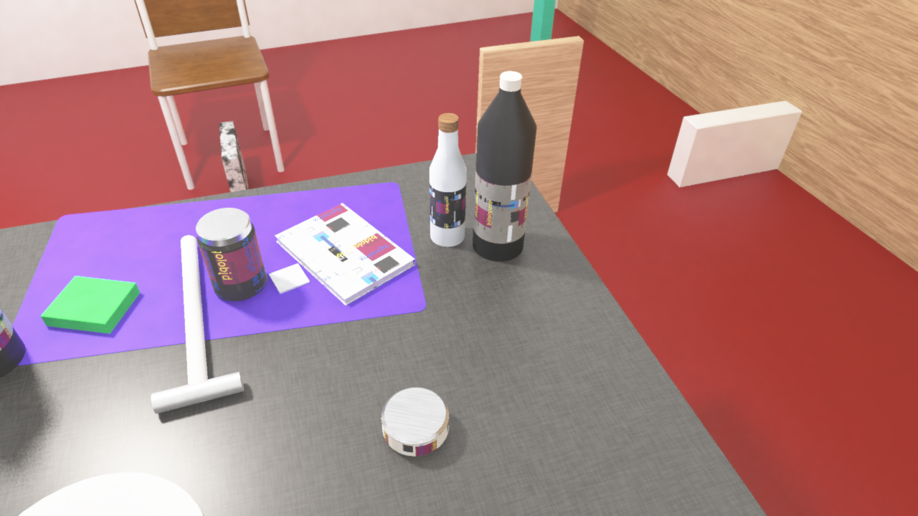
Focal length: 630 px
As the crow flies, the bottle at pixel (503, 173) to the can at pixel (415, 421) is 385 millimeters.
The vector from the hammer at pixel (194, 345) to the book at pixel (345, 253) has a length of 278 millimeters.
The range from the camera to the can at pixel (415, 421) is 785 millimeters.
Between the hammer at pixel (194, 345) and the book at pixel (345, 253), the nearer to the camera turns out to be the hammer.
